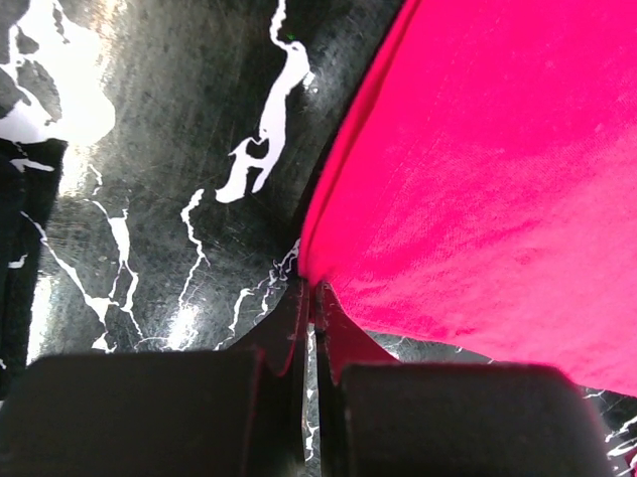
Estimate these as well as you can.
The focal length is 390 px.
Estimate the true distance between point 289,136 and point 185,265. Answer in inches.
My estimate is 2.3 in.
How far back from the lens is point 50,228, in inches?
Point 50,228 sits about 4.7 in away.
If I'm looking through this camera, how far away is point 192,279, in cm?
I'd say 14.1 cm.
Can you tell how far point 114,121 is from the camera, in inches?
Its depth is about 4.2 in.
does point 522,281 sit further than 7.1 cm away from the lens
yes
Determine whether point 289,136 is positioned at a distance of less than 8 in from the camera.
yes
